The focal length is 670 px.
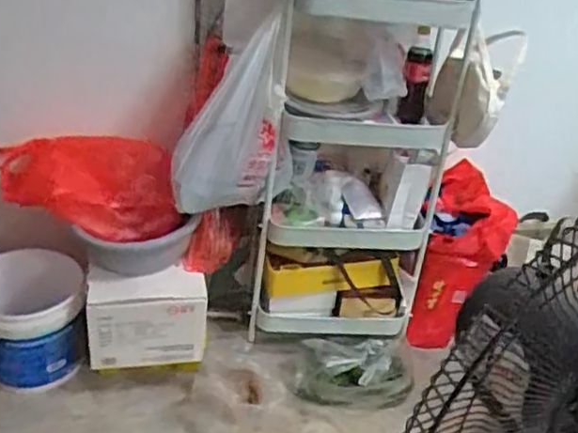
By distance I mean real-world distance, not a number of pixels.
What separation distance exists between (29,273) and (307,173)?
0.68m

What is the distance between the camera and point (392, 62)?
1421 millimetres

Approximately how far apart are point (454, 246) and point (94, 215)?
2.839 ft

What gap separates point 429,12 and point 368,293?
2.355 ft

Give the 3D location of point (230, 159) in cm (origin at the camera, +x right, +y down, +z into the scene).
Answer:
(-12.4, -12.3, 144.4)

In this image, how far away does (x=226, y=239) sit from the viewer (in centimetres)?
165.3

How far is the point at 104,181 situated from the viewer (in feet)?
5.07

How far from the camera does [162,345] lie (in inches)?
61.09

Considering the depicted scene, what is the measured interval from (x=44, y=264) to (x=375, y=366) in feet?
2.66

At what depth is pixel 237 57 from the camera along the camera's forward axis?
145.2 centimetres

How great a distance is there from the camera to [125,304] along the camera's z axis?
1.49 metres

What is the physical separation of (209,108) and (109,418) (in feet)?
2.49

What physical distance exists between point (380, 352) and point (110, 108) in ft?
2.97

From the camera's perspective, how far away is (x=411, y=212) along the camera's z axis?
1638 millimetres

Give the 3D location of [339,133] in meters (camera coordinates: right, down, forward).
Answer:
(0.108, -0.176, 1.417)

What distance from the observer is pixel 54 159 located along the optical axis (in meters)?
1.55

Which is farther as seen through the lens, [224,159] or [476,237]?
[476,237]

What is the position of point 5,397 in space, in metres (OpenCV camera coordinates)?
(-0.667, 0.427, 1.614)

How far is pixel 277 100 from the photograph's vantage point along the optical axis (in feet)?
4.38

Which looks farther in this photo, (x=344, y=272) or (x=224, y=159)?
(x=344, y=272)
